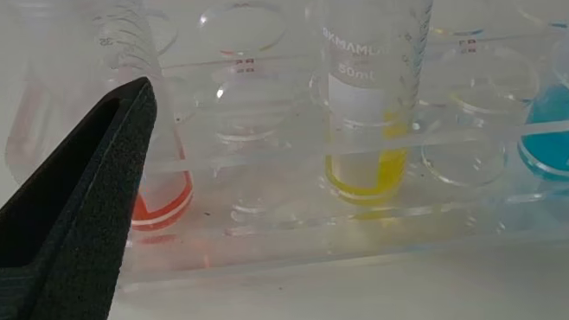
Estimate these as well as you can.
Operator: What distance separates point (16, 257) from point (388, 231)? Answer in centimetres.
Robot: Approx. 16.0 cm
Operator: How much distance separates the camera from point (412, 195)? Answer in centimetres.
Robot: Approx. 22.9 cm
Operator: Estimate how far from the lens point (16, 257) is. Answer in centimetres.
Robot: Approx. 8.2 cm
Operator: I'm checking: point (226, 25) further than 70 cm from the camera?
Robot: No
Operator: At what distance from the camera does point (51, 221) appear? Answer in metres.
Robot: Approx. 0.088 m
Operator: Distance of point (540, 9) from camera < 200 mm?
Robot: No
